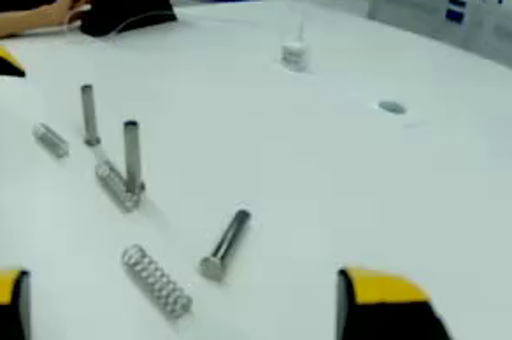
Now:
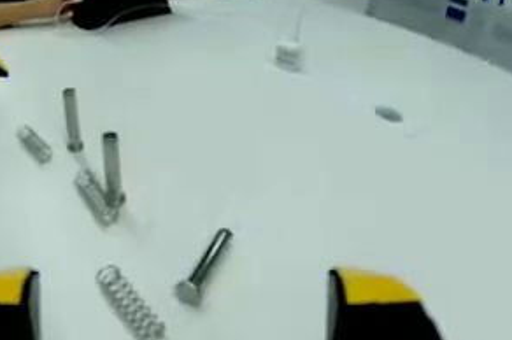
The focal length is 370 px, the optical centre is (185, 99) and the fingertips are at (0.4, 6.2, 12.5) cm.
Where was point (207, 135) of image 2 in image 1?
[220, 129]
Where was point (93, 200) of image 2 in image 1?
[114, 188]
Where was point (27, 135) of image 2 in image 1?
[43, 133]
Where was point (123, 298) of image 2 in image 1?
[149, 277]
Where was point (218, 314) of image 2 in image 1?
[238, 293]
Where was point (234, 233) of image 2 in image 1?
[252, 214]
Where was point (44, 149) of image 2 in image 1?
[61, 145]
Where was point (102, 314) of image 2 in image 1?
[126, 293]
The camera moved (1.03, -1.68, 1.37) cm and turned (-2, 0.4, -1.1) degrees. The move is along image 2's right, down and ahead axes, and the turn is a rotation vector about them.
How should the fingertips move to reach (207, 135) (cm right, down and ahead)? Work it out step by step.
Same point in image 1: (220, 129)
Lens distortion: small
Without the rotation = (220, 129) rotated by (2, -0.4, 1.1) degrees = (217, 117)
Disparity in y = 117 - 135 = -18 px
Pixels from centre = 117 - 99 = 18 px
Depth = (focal length · move down - pixels from centre · move ahead) / disparity = (370 · (-1.68) - 18 · 1.37) / (-18) = (-621.6 - 24.66) / (-18) = -646.26 / (-18) = 35.9 cm
Right of the camera = (x - centre x) · depth / focal length = (207 - 185) · 35.9 / 370 = 2.1 cm
Down from the camera = (y - centre y) · depth / focal length = (135 - 99) · 35.9 / 370 = 3.5 cm
Offset = (right, down, depth) - fingertips = (2.1, 3.5, 35.9) - (0.4, 6.2, 12.5) = (1.7, -2.7, 23.4) cm
Would closing now pinch that exact spot? no
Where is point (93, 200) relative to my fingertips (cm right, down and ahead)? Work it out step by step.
Same point in image 1: (114, 188)
Lens distortion: small
Without the rotation = (114, 188) rotated by (2, -0.4, 1.1) degrees = (110, 173)
Disparity in y = 173 - 200 = -27 px
Pixels from centre = 173 - 99 = 74 px
Depth = (focal length · move down - pixels from centre · move ahead) / disparity = (370 · (-1.68) - 74 · 1.37) / (-27) = (-621.6 - 101.38) / (-27) = -722.98 / (-27) = 26.8 cm
Right of the camera ≈ -7.0 cm
Down from the camera ≈ 7.7 cm
Offset = (right, down, depth) - fingertips = (-7.0, 7.7, 26.8) - (0.4, 6.2, 12.5) = (-7.4, 1.5, 14.3) cm
Would closing now pinch that exact spot? no
